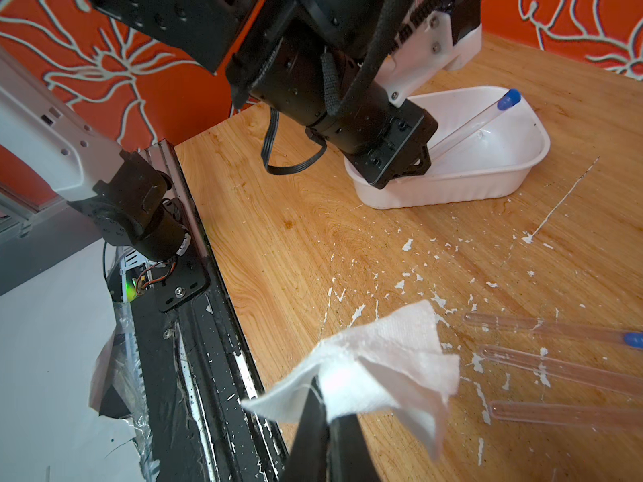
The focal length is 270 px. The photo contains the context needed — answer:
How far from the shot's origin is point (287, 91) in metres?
0.19

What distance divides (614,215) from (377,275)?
0.29m

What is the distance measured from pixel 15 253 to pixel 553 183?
89.0 cm

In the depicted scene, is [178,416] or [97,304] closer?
[178,416]

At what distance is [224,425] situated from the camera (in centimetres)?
29.0

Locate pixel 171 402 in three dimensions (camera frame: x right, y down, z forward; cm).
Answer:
(-16.6, 16.7, 31.0)

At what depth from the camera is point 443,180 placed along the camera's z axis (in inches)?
12.95

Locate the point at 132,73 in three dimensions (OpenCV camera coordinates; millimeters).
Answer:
(-366, -304, 528)

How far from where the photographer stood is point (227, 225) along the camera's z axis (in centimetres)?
43.8

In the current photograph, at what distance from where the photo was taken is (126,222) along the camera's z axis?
32.3cm

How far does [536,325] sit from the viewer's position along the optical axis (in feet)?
0.89

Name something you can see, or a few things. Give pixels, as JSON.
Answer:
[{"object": "crumpled white tissue", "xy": [386, 366]}]

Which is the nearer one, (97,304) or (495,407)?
(495,407)

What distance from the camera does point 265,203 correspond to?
447mm

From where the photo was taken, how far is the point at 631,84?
0.42 metres

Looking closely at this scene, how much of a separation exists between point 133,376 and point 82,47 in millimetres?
523

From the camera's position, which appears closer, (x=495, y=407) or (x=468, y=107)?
(x=495, y=407)

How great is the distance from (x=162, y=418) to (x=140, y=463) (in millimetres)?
37
